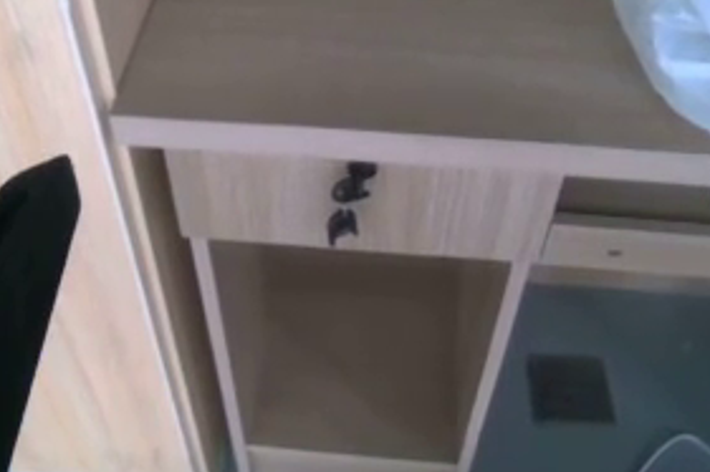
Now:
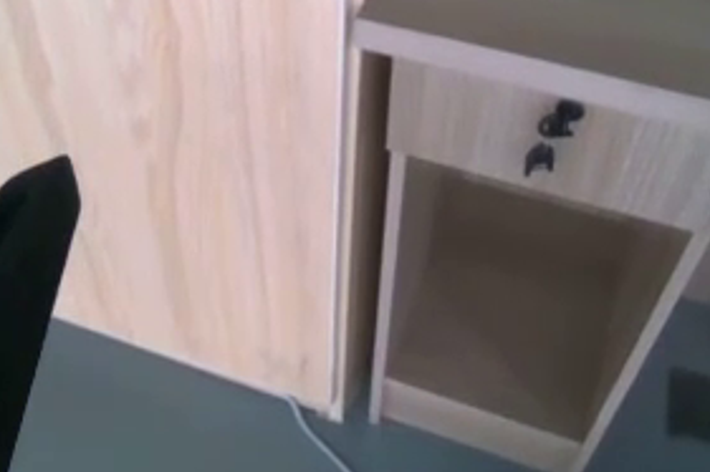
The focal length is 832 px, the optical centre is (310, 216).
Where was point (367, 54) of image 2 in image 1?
[135, 149]
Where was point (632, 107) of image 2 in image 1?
[423, 159]
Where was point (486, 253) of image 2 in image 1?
[326, 286]
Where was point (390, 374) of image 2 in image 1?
[251, 442]
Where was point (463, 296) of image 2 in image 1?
[311, 337]
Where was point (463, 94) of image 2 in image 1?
[248, 171]
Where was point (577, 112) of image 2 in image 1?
[370, 171]
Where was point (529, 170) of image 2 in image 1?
[333, 236]
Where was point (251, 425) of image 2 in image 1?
out of view
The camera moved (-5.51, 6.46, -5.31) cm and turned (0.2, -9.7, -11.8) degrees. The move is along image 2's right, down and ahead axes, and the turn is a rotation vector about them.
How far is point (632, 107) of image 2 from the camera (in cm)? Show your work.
Same point in image 1: (423, 159)
Lens distortion: small
Corrected for the turn = (423, 159) rotated by (-0.2, 9.7, 11.8) degrees = (580, 200)
Shift in y = 200 - 107 = 93 px
Pixels from centre = 200 - 216 = -16 px
Depth = (focal length × move down - pixels from centre × move ahead) / shift = (832 × 6.46 - (-16) × (-5.31)) / 93 = (5374.72 - 84.96) / 93 = 5289.76 / 93 = 56.9 cm
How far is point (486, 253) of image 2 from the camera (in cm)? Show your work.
Same point in image 1: (326, 286)
Lens distortion: small
Corrected for the turn = (326, 286) rotated by (-0.2, 9.7, 11.8) degrees = (452, 307)
Shift in y = 307 - 253 = 54 px
Pixels from centre = 307 - 216 = 91 px
Depth = (focal length × move down - pixels from centre × move ahead) / shift = (832 × 6.46 - 91 × (-5.31)) / 54 = (5374.72 - (-483.21)) / 54 = 5857.93 / 54 = 108.5 cm
